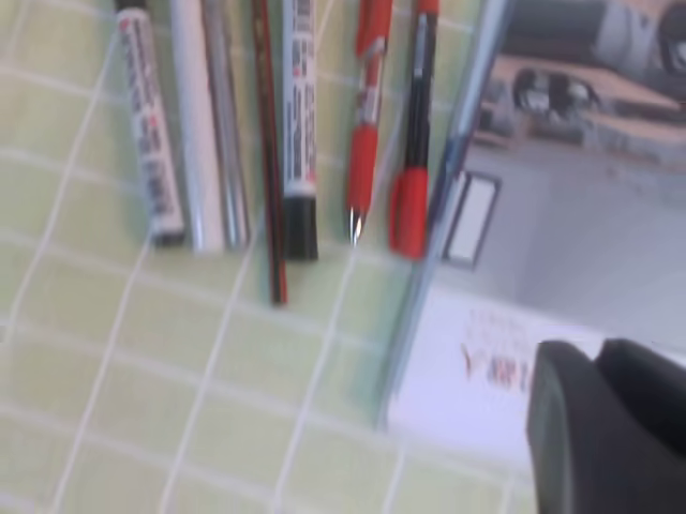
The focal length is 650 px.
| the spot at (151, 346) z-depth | 0.302 m |
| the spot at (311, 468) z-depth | 0.291 m |
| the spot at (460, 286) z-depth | 0.283 m |
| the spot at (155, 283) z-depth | 0.305 m |
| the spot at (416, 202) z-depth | 0.295 m |
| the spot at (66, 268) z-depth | 0.309 m |
